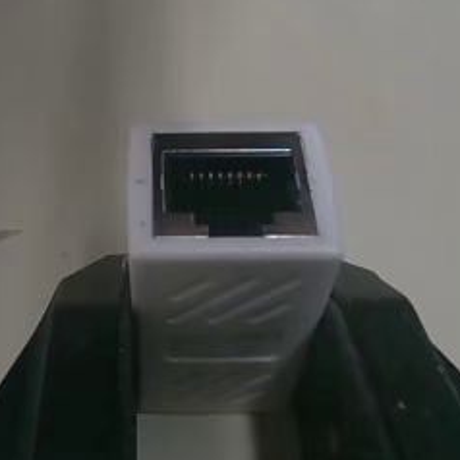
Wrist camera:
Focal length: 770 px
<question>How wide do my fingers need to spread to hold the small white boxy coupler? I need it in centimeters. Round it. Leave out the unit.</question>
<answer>2</answer>
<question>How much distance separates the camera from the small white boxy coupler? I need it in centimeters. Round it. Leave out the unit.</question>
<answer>8</answer>
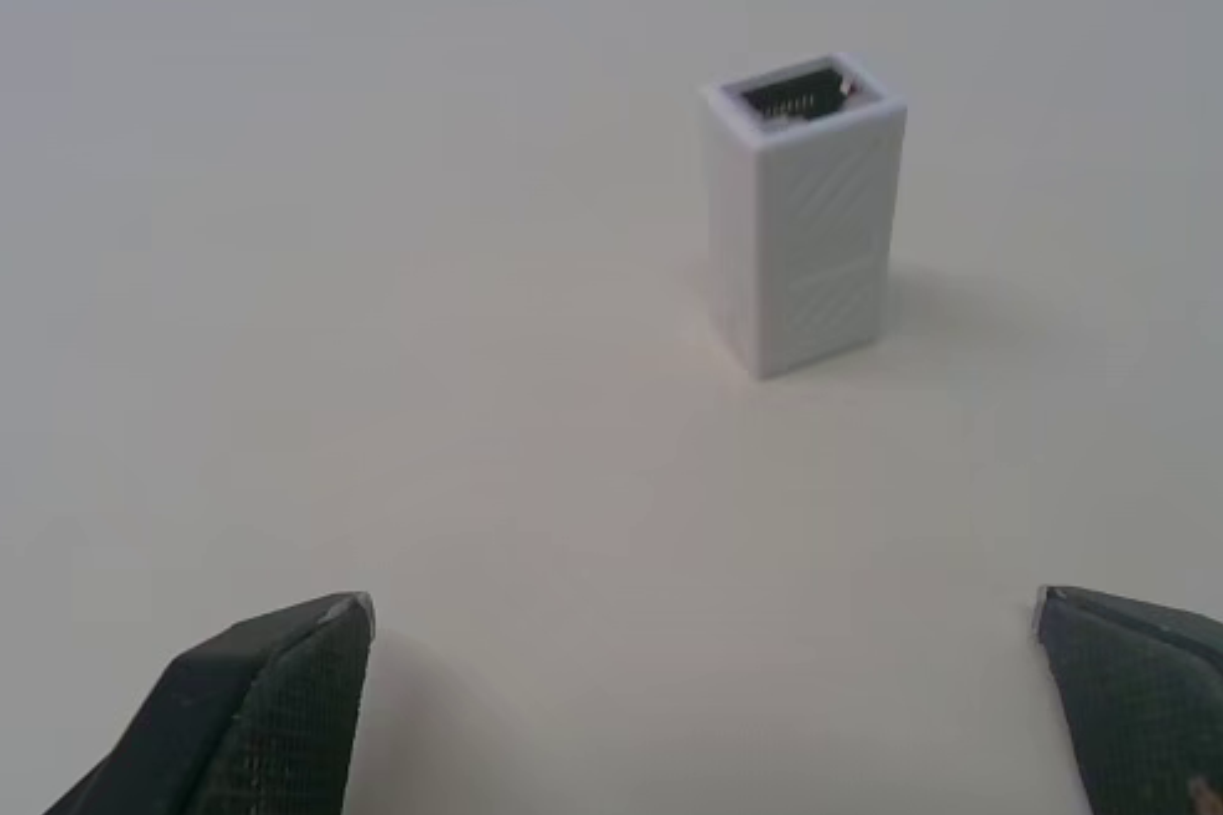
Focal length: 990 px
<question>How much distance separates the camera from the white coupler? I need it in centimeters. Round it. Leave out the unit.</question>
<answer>12</answer>
